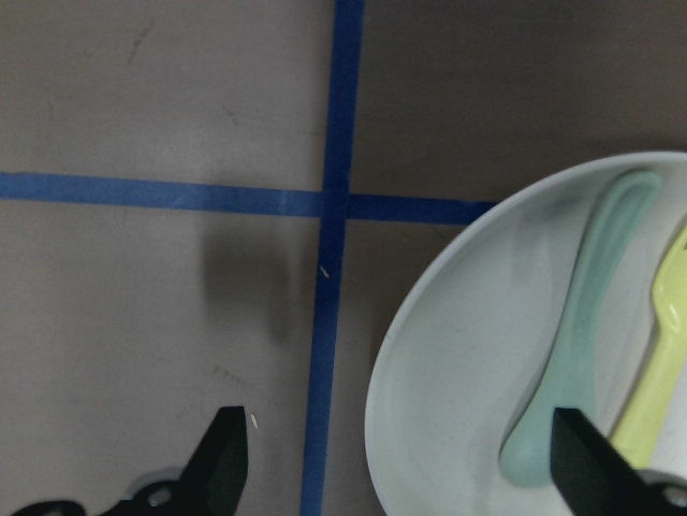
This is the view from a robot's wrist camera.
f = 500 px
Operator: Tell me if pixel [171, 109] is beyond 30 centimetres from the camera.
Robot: No.
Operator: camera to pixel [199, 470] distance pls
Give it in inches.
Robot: Around 4.3 inches.
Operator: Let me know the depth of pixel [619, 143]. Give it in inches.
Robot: Around 7.9 inches.
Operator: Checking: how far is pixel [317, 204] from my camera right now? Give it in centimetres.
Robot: Around 19.8 centimetres.
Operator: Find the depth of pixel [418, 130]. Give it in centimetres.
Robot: Around 19.2 centimetres.
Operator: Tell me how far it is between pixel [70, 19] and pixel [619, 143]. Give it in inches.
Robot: Around 8.3 inches.
